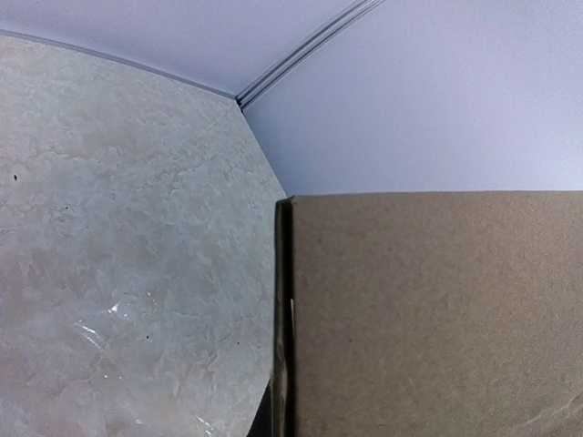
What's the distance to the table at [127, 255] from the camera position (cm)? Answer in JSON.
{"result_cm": 31.5}

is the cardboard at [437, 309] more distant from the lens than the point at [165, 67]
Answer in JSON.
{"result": false}

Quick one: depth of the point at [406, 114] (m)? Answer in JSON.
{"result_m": 0.641}

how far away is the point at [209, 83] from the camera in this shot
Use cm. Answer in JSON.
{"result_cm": 69.8}

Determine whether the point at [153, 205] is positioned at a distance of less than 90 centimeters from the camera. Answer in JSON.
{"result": true}

